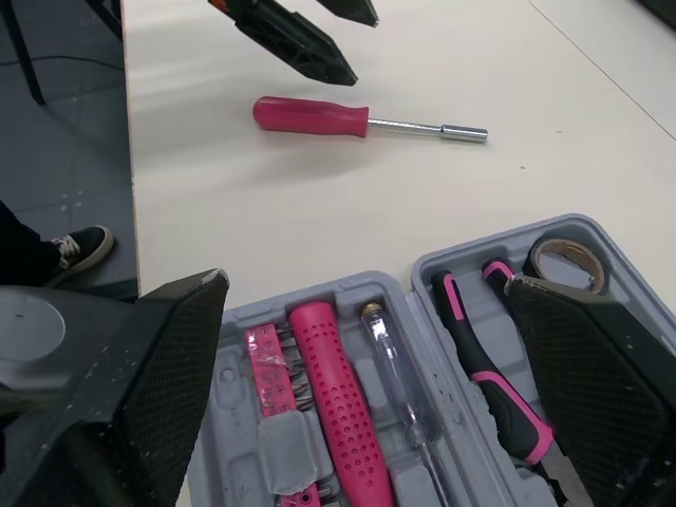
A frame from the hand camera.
Query: Estimate the camera's range to point 378,249. Give it in cm. Answer in a sentence.
Result: That's 26cm.
Query: Which one is more distant from the lens: point 281,306 or point 382,485? Answer in a sentence.
Result: Point 281,306 is more distant.
Query: Compute the norm of the vector from point 64,376 to point 514,476. Give it in cm. Answer in a sentence.
Result: I'd say 30cm.
